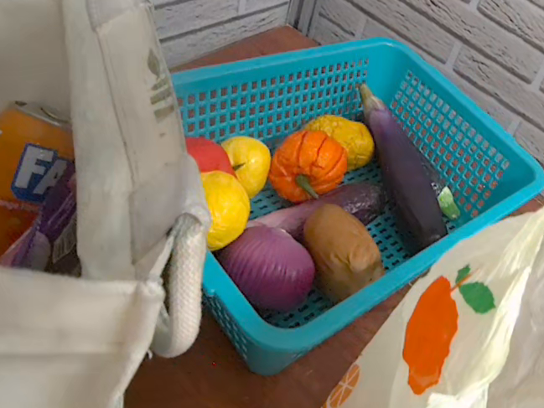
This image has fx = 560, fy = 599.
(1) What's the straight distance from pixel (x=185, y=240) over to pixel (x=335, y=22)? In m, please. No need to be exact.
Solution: It's about 0.65 m.
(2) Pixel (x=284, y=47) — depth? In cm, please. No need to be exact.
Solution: 81 cm or so.
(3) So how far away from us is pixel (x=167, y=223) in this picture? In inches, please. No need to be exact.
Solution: It's about 10 in away.
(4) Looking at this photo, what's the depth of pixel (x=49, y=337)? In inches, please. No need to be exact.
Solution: 9 in from the camera.
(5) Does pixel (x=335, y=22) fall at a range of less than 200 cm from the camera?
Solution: Yes
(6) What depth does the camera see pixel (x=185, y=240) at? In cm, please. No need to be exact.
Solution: It's roughly 28 cm from the lens.
